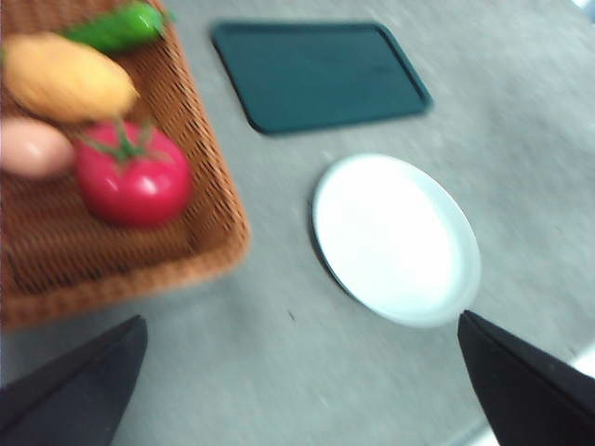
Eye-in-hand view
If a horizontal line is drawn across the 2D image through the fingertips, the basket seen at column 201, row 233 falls above it.
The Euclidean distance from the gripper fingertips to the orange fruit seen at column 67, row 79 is 30.9 centimeters.
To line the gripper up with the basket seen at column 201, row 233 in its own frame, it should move 8.8 centimeters left and 6.1 centimeters down.
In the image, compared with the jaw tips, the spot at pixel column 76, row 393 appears lower.
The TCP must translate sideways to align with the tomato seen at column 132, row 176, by 12.1 centimeters left.
